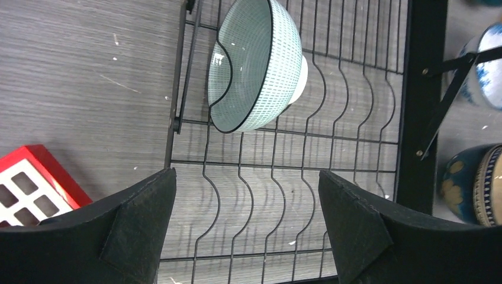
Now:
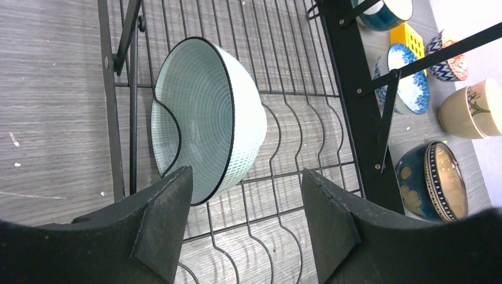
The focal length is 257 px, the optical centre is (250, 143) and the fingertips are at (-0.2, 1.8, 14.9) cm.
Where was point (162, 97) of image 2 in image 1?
[223, 40]
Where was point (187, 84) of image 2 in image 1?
[247, 32]
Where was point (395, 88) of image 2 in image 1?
[465, 74]
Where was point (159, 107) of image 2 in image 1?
[219, 49]
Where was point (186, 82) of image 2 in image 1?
[246, 30]
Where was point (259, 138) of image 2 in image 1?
[292, 89]
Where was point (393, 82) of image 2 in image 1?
[465, 67]
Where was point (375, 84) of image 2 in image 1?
[444, 67]
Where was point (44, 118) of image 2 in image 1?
[137, 28]
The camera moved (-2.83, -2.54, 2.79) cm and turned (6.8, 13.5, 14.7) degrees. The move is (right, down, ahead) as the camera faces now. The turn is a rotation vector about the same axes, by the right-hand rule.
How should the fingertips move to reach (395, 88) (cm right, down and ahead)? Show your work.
In image 1: (465, 74)
Lens distortion: small
With the camera's turn undone = (465, 74) rotated by (-6.8, -13.5, -14.7) degrees = (358, 76)
Shift in x = 358 - 395 = -37 px
Pixels from centre = 358 - 250 = 108 px
Depth = (focal length * move right - pixels from centre * move ahead) / shift = (257 * (-2.83) - 108 * 2.79) / (-37) = (-727.31 - 301.32) / (-37) = -1028.63 / (-37) = 27.8 cm
Right of the camera = (x - centre x) * depth / focal length = (395 - 250) * 27.8 / 257 = 15.7 cm
Down from the camera = (y - centre y) * depth / focal length = (88 - 143) * 27.8 / 257 = -5.9 cm
From the fingertips = (right, down, depth) - fingertips = (15.7, -5.9, 27.8) - (-0.2, 1.8, 14.9) = (15.9, -7.7, 12.9) cm
Is that point where the fingertips would close? no
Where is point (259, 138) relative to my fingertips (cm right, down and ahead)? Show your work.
In image 1: (292, 89)
Lens distortion: small
With the camera's turn undone = (292, 89) rotated by (-6.8, -13.5, -14.7) degrees = (221, 119)
Shift in x = 221 - 259 = -38 px
Pixels from centre = 221 - 250 = -29 px
Depth = (focal length * move right - pixels from centre * move ahead) / shift = (257 * (-2.83) - (-29) * 2.79) / (-38) = (-727.31 - (-80.91)) / (-38) = -646.4 / (-38) = 17.0 cm
Right of the camera = (x - centre x) * depth / focal length = (259 - 250) * 17.0 / 257 = 0.6 cm
Down from the camera = (y - centre y) * depth / focal length = (138 - 143) * 17.0 / 257 = -0.3 cm
From the fingertips = (right, down, depth) - fingertips = (0.6, -0.3, 17.0) - (-0.2, 1.8, 14.9) = (0.8, -2.1, 2.1) cm
Is that point where the fingertips would close? no
